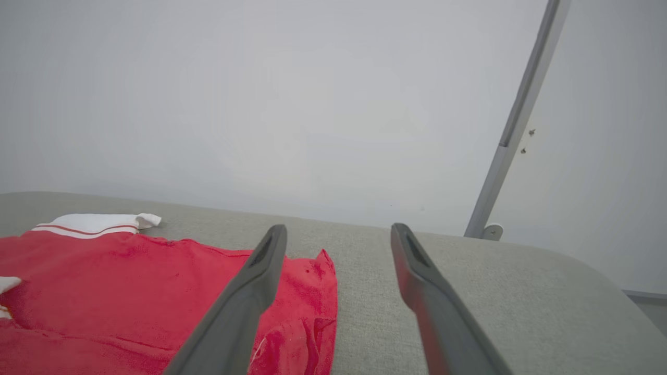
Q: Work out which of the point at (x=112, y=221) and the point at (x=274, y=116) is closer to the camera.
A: The point at (x=112, y=221).
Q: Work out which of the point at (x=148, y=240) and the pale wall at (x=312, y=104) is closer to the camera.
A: The point at (x=148, y=240).
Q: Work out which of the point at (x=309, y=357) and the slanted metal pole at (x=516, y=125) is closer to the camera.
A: The point at (x=309, y=357).
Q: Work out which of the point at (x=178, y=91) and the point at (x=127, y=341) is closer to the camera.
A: The point at (x=127, y=341).
